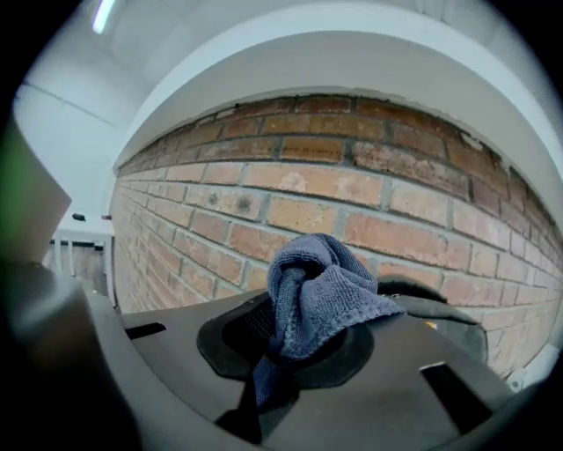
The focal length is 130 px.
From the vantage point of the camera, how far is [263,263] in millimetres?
207

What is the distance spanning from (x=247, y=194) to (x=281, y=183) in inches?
2.55

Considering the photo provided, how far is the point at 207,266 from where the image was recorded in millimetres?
241

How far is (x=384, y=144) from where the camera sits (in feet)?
0.55

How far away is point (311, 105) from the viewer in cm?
21.4

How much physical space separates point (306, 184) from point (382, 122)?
0.18m

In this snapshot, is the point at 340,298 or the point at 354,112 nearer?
the point at 340,298

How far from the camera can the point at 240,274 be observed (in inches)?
8.52

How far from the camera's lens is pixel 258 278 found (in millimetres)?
206

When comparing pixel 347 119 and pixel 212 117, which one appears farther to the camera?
pixel 212 117

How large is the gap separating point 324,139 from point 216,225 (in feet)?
0.83

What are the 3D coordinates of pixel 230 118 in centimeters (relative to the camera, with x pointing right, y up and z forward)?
(-15.2, 27.7, 28.1)

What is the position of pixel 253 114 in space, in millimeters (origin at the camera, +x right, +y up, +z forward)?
(-80, 255, 255)

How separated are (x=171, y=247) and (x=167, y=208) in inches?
4.84

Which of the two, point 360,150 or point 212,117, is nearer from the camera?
point 360,150

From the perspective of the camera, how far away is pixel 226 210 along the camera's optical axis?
0.24 metres

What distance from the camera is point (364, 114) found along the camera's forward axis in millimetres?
181
